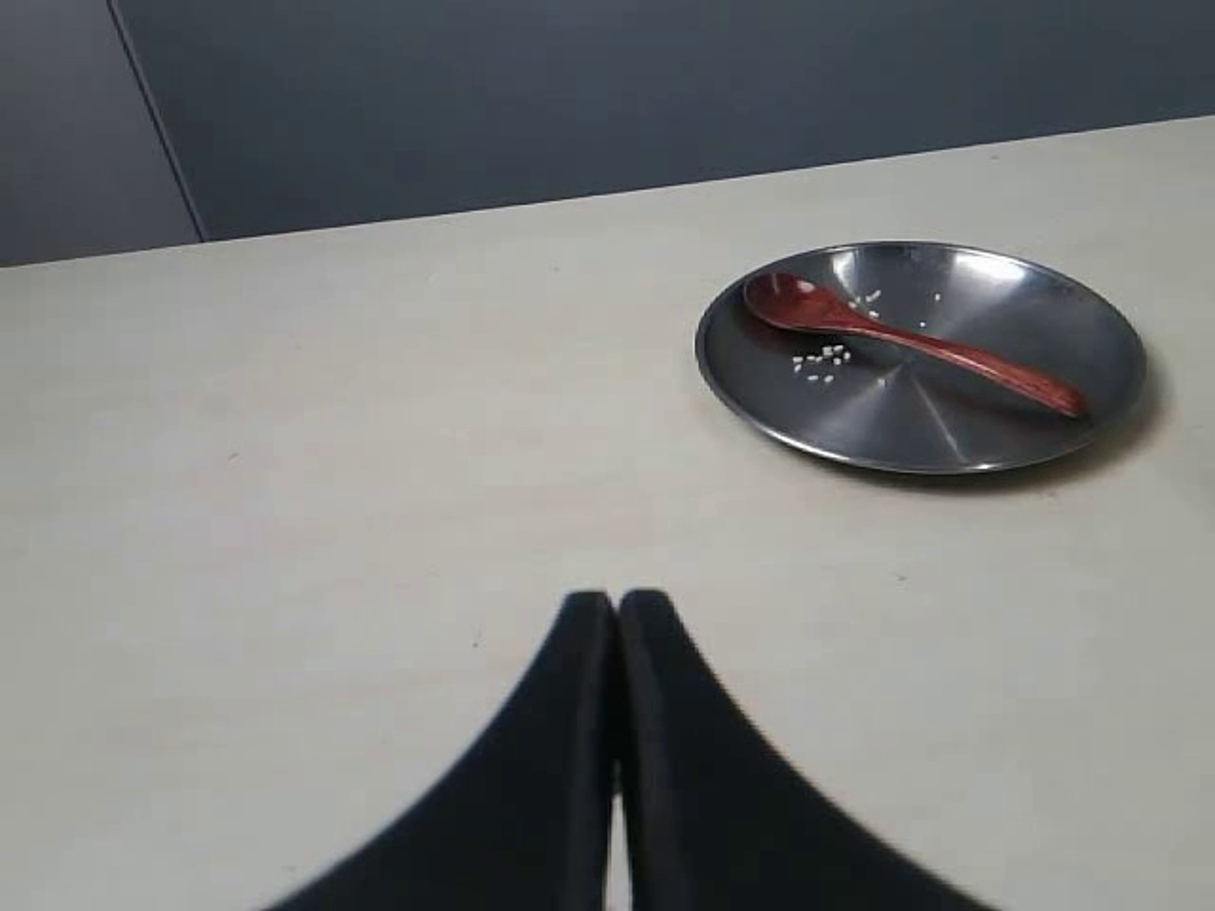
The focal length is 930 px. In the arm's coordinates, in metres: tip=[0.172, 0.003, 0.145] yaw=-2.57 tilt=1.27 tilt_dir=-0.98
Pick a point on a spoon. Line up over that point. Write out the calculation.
Spoon: pixel (783, 298)
Spot straight below the gripper: below the picture
Offset right in the picture ~ 0.083 m
Offset up in the picture ~ 0.358 m
Picture right, in the arm's axes = (cos(yaw), sin(yaw)) = (cos(-2.57), sin(-2.57)) = (-0.841, -0.541)
Picture up, in the arm's axes = (-sin(yaw), cos(yaw)) = (0.541, -0.841)
Move = offset right * picture right + offset up * picture up = 0.083 * (-0.841, -0.541) + 0.358 * (0.541, -0.841) = (0.124, -0.346) m
New position = tip + move = (0.172, 0.003) + (0.124, -0.346) = (0.296, -0.343) m
Length of the move = sqrt(0.124**2 + (-0.346)**2) = 0.368 m
Already lined up (within 0.02 m)? 0.368 >= 0.02, so no
